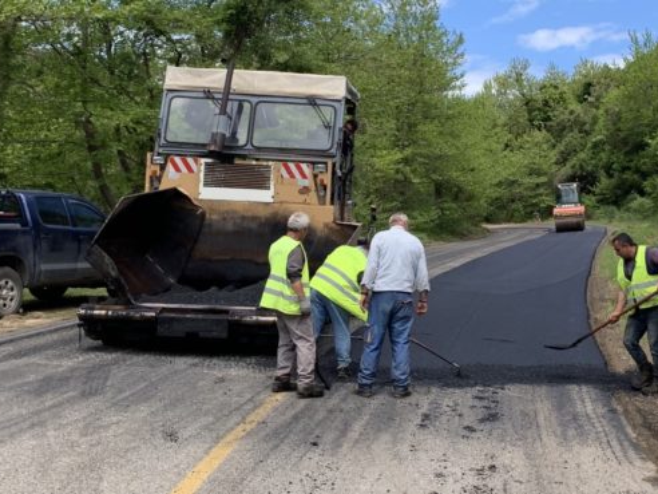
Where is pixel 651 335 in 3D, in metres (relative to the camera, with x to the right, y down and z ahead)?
(2.80, 0.77, 6.84)

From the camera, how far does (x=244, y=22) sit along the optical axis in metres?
22.5

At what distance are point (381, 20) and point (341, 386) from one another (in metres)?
28.7

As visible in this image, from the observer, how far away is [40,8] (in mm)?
15666

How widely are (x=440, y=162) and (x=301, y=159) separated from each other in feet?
100

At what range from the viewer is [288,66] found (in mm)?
23828

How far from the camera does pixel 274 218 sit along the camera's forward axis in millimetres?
9363

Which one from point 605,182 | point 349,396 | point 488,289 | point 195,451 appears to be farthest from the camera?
point 605,182

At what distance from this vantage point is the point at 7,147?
19718 mm

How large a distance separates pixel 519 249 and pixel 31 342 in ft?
65.2

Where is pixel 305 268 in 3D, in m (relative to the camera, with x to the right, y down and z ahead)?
(-0.20, 0.18, 6.97)

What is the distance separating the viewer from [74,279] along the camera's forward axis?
1236 cm

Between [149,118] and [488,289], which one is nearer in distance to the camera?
[488,289]

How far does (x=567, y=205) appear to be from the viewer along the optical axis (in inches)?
1753

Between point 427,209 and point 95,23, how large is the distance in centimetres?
2288

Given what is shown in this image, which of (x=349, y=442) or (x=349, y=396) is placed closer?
(x=349, y=442)

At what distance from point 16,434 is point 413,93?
3357cm

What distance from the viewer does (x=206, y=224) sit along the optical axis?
940 centimetres

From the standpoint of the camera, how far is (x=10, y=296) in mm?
11136

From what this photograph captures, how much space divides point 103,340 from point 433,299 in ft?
19.6

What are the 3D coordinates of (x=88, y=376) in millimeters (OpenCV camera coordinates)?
(-2116, 1148, 7318)

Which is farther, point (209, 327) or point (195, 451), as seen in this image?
point (209, 327)

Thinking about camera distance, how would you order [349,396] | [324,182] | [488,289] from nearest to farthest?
[349,396]
[324,182]
[488,289]
